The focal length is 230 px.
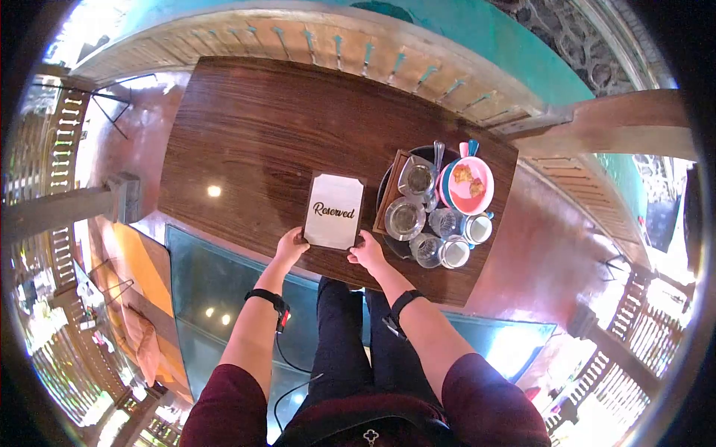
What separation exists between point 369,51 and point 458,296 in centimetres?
80.7

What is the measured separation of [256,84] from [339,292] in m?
0.839

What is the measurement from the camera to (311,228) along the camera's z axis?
57.4cm

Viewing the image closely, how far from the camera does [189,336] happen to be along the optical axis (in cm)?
118.3

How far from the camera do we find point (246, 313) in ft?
1.119

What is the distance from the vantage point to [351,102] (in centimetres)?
58.2

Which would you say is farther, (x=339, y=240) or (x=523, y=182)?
(x=523, y=182)

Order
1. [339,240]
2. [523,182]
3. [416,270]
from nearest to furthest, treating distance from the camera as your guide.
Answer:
[339,240] < [416,270] < [523,182]

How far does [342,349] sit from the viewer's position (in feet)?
2.096

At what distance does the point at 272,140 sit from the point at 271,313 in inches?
18.44

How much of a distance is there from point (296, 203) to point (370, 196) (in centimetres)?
21.4

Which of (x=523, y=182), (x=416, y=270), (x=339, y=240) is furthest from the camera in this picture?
(x=523, y=182)

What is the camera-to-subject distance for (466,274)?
674mm

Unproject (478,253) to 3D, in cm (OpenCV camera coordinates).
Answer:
(41.8, 10.6, 67.1)

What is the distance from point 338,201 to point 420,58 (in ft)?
1.461

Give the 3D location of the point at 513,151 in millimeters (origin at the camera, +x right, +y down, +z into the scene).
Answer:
(567, -248, 632)

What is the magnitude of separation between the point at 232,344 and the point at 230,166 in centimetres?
51.1

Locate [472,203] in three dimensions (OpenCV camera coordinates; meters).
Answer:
(0.337, -0.053, 0.583)

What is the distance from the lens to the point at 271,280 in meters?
0.426

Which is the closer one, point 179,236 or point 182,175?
point 182,175

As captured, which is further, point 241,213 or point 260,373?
point 241,213

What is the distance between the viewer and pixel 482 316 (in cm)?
116.1

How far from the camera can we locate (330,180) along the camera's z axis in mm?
573
